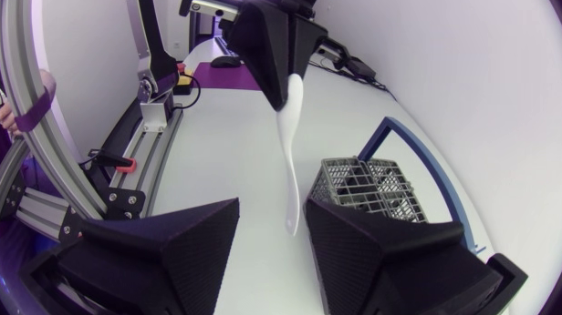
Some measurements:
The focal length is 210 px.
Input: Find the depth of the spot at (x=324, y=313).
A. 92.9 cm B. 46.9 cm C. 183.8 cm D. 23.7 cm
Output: D. 23.7 cm
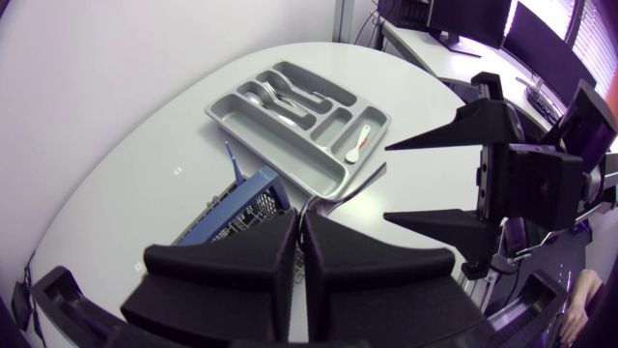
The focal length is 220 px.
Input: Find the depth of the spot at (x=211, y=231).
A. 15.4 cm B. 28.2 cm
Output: A. 15.4 cm
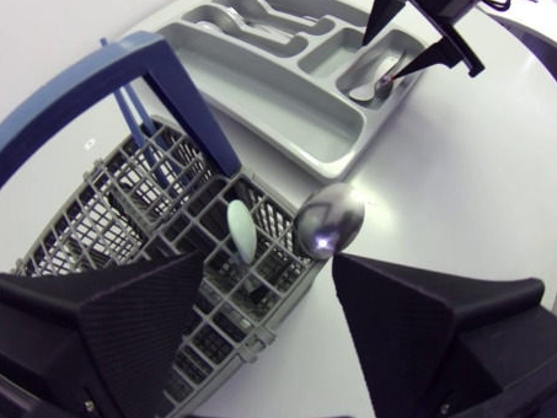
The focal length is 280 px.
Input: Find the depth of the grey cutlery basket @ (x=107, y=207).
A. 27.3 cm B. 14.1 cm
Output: B. 14.1 cm
